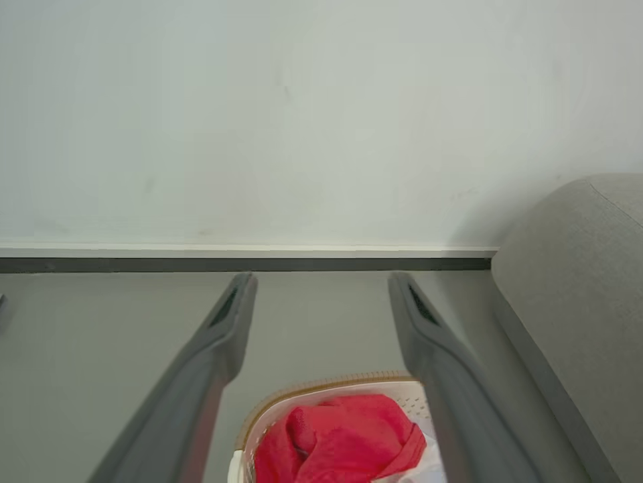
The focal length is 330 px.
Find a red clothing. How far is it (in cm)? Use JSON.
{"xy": [347, 440], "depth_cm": 31.3}
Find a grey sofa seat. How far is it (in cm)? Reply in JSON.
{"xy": [617, 260], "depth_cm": 40.8}
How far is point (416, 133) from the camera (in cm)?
53.8
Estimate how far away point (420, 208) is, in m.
0.65
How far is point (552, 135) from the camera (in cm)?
57.4
